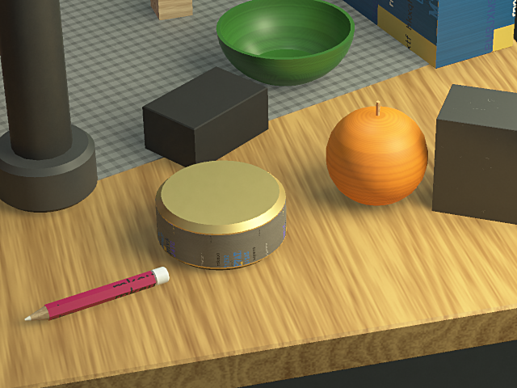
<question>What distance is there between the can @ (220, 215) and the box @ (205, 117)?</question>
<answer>0.121 m</answer>
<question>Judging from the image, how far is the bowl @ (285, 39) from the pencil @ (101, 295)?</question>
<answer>0.353 m</answer>
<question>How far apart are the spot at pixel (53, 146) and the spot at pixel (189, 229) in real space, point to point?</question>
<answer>0.125 m</answer>
